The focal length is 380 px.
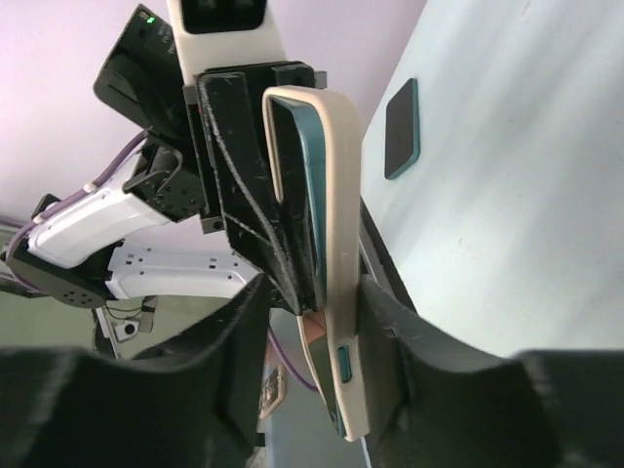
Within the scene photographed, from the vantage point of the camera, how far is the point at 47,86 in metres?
0.607

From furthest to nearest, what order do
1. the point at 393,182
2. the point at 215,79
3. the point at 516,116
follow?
the point at 393,182 > the point at 516,116 > the point at 215,79

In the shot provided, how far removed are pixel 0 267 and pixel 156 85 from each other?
1.600ft

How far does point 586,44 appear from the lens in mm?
300

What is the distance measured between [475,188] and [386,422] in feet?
1.133

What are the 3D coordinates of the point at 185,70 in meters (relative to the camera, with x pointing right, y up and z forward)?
(-0.069, 0.087, 0.199)

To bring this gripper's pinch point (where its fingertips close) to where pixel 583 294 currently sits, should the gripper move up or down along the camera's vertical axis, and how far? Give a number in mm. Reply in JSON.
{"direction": "down", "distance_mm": 23}

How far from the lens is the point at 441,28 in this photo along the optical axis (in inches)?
20.55

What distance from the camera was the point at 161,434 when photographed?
0.052m

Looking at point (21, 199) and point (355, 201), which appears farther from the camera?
point (21, 199)

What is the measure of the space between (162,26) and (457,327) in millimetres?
344

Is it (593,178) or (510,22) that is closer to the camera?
(593,178)

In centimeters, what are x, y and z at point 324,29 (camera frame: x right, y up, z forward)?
(1.3, 33.9, 62.1)

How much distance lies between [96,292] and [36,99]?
1.257 ft

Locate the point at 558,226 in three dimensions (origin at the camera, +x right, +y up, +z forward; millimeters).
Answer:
(183, 7, 286)

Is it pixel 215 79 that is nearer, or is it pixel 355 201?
pixel 355 201

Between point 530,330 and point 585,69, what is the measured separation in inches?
8.17

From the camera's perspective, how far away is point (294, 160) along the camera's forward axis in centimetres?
17.8

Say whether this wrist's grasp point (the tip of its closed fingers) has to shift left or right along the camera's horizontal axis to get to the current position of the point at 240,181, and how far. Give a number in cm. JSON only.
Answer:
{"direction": "left", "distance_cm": 3.7}

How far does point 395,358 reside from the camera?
0.075m

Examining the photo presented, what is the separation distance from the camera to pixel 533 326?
285mm

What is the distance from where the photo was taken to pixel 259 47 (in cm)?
20.4

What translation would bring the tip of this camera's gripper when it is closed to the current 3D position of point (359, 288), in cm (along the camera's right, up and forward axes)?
(1.6, -0.1, -2.1)

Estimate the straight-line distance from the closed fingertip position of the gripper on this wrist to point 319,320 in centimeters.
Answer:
3.2

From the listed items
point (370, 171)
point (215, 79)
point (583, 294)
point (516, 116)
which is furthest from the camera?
point (370, 171)

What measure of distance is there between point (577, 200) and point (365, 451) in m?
0.359

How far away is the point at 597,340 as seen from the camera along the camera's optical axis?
0.241 meters
